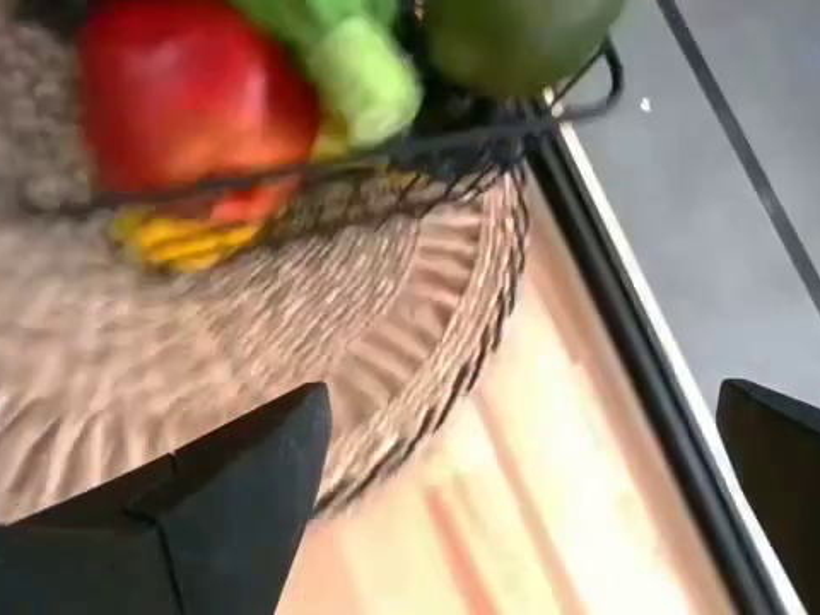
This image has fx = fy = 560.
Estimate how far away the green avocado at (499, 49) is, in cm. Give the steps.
Actual size ≈ 5.7 cm
Opposite edges: (429, 49), (597, 49)
Apparent size = 597 - 429 = 168 px
Distance from the camera = focal length * actual size / apparent size = 560 * 5.7 / 168 = 19.0 cm
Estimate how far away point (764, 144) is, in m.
1.737
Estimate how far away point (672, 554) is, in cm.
30.5
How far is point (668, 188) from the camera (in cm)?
157.0
